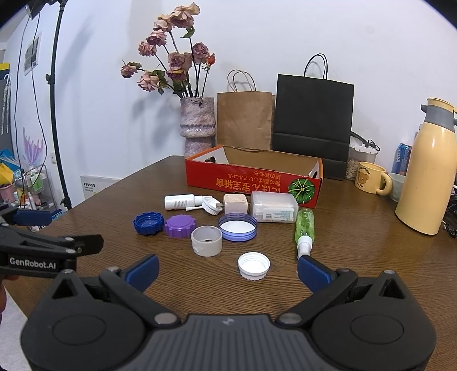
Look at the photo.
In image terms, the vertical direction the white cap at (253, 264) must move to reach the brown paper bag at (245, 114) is up.
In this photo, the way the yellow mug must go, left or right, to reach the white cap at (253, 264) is left.
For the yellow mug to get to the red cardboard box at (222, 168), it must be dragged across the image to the left.
